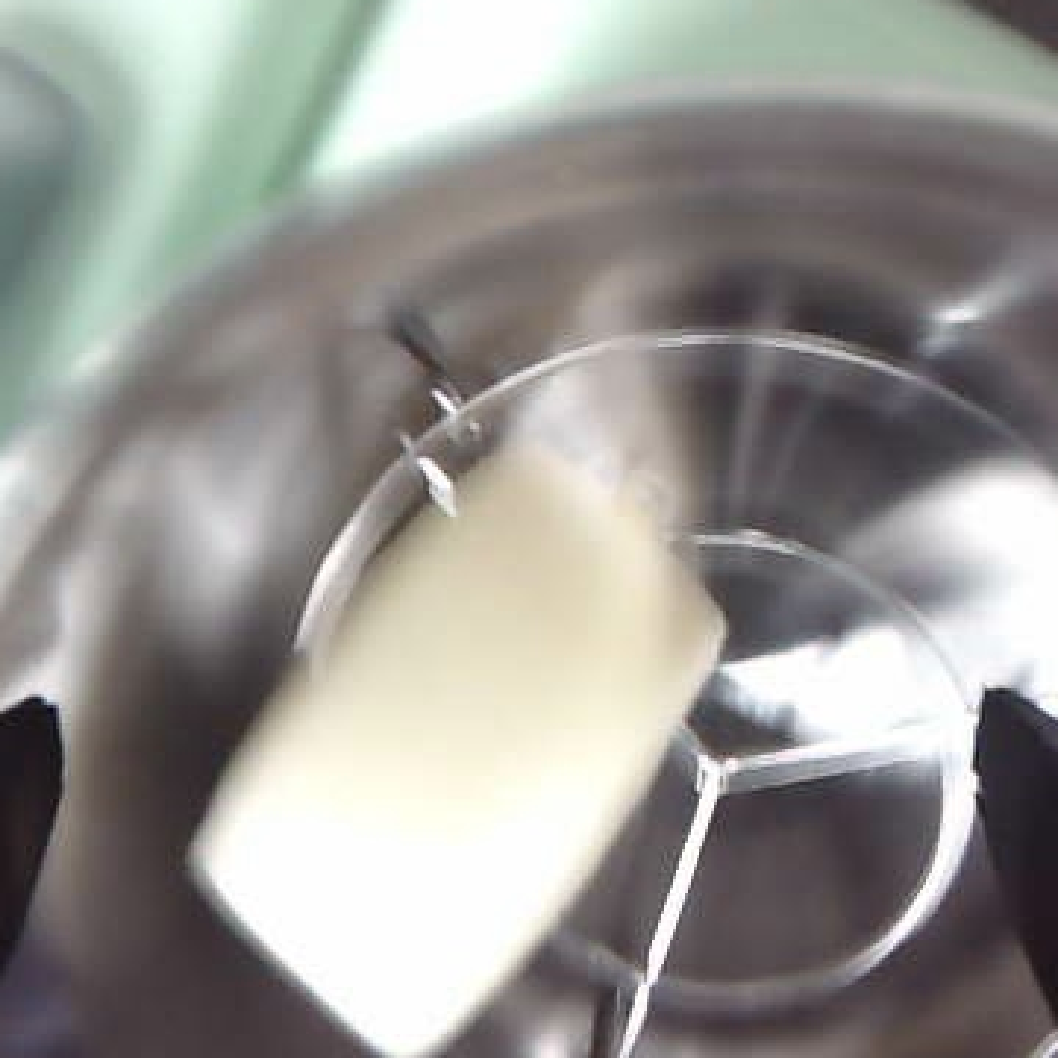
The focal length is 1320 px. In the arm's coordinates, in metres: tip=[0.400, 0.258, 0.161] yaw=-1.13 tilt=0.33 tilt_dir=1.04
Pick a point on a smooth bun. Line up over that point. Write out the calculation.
Smooth bun: at (468, 750)
Spot straight below the gripper: (545, 702)
Offset right in the image: about -0.007 m
Offset up in the image: about -0.006 m
Image right, in the arm's axes = (cos(yaw), sin(yaw)) = (cos(-1.13), sin(-1.13)) = (0.427, -0.904)
Image up, in the arm's axes = (-sin(yaw), cos(yaw)) = (0.904, 0.427)
Move = offset right * image right + offset up * image up = -0.007 * (0.427, -0.904) + (-0.006) * (0.904, 0.427) = (-0.008, 0.004) m
Goal = tip + move = (0.400, 0.258) + (-0.008, 0.004) = (0.392, 0.262) m
Length of the move = sqrt((-0.008)^2 + 0.004^2) = 0.009 m
Lined up to begin with (within 0.02 m)? 0.009 < 0.02, so yes
